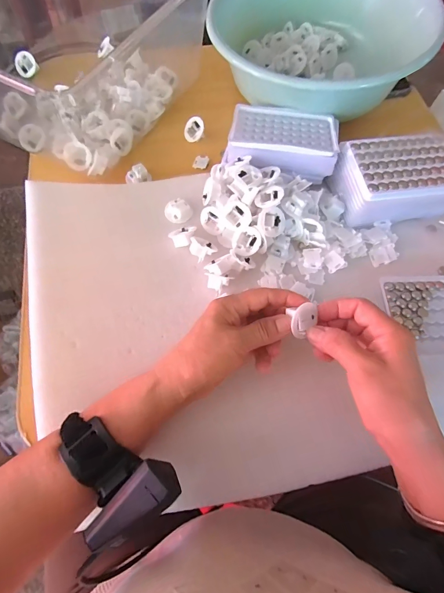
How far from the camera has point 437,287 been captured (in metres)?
0.362

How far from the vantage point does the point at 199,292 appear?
14.09 inches

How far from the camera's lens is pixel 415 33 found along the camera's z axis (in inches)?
17.79

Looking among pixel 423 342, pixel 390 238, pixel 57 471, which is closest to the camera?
pixel 57 471

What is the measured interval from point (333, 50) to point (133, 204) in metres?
0.412

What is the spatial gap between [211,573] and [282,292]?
8.35 inches

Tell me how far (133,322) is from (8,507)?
0.174m

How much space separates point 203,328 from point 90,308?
0.453ft

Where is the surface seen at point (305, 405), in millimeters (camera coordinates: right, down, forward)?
(83, 108, 320)

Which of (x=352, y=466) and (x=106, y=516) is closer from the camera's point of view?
(x=106, y=516)

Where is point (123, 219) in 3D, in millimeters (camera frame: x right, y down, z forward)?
(-118, -92, 387)

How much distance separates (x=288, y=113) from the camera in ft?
1.407

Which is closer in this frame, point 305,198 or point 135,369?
point 135,369

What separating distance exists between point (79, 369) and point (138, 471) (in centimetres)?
11.6

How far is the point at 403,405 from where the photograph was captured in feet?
0.781

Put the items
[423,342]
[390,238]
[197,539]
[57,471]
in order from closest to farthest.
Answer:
1. [57,471]
2. [197,539]
3. [423,342]
4. [390,238]

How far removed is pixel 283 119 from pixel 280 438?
38.5 cm

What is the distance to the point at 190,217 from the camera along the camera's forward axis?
1.290 feet

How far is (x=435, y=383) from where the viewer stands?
0.333 meters

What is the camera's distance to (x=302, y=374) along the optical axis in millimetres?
323

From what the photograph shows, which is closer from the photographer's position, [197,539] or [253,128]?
[197,539]

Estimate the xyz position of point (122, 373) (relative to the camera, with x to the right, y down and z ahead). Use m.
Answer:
(-0.096, 0.074, 0.313)

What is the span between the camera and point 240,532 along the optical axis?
1.027 ft
